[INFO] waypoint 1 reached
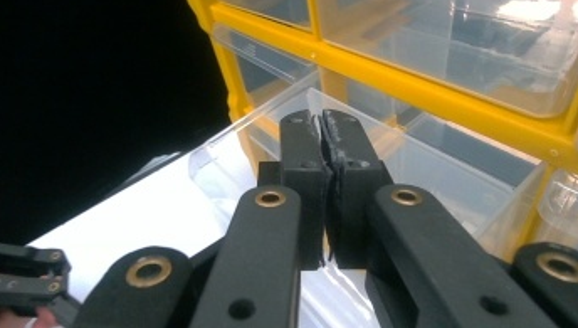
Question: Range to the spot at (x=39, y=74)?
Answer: About 45.2 centimeters from the camera.

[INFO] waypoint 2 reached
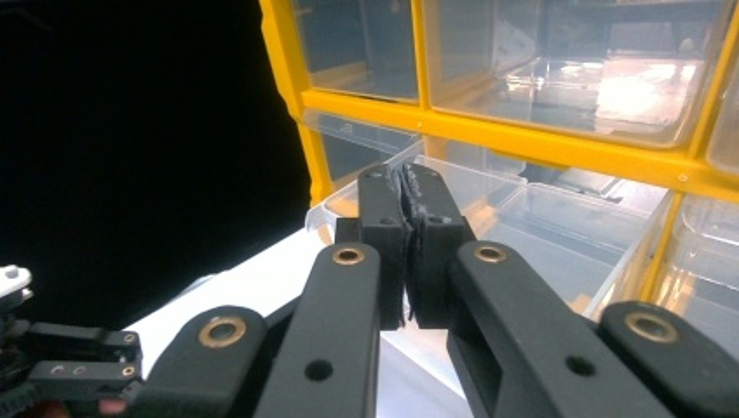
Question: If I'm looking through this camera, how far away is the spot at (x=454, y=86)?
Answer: Roughly 21.2 centimeters.

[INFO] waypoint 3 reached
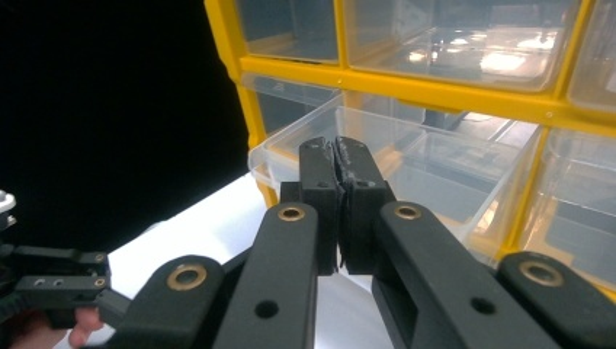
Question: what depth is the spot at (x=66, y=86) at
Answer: Around 46.3 centimeters.

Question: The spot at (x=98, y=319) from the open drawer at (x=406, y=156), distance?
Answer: 22.3 centimeters

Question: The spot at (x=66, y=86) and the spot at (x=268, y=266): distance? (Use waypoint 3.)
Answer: Estimated: 55.5 centimeters.

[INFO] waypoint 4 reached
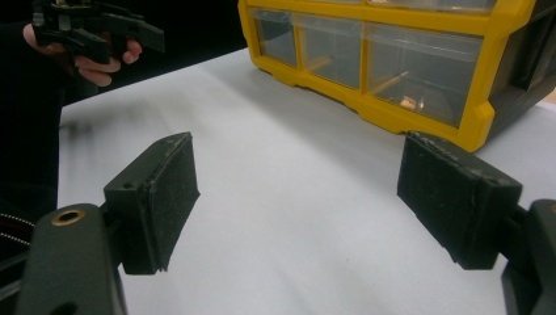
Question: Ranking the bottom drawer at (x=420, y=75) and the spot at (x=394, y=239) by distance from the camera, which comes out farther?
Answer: the bottom drawer at (x=420, y=75)

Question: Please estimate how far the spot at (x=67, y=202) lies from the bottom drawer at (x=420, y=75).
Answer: Close to 37.7 centimeters.

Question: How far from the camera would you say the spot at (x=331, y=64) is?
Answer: 36.9 centimeters or so.

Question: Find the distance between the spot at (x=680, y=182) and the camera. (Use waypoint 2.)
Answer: Roughly 13.3 centimeters from the viewpoint.

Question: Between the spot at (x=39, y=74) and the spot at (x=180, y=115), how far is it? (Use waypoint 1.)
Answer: approx 18.5 centimeters

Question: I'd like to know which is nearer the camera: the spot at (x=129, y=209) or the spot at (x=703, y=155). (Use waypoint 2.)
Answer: Going with the spot at (x=703, y=155).

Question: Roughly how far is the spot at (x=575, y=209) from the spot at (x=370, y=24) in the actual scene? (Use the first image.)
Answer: About 13.0 centimeters, straight-line.

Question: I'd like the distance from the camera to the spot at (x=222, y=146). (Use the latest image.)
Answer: 33.9 centimeters or so.

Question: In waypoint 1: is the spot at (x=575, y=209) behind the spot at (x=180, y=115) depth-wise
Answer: no

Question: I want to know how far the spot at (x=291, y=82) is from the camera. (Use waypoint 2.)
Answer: I'd say 28.8 centimeters.

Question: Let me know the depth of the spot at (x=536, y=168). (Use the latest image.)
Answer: The camera is 24.0 centimeters from the spot at (x=536, y=168).

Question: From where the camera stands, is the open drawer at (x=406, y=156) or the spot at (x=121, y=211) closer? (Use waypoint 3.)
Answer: That would be the open drawer at (x=406, y=156).

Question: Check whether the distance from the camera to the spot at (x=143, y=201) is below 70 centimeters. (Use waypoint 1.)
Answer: yes

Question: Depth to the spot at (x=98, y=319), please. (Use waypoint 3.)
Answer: About 20.0 centimeters.

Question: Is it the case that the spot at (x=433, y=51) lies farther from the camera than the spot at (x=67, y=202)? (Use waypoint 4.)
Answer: no

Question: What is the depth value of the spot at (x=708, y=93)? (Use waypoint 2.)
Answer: 12.0 centimeters, roughly.

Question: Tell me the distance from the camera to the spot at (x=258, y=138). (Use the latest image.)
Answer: It's roughly 34.0 centimeters from the lens.

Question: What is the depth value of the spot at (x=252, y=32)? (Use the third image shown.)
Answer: Maybe 29.2 centimeters.

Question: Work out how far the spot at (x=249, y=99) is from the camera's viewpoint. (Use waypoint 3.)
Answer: It's roughly 31.5 centimeters from the lens.

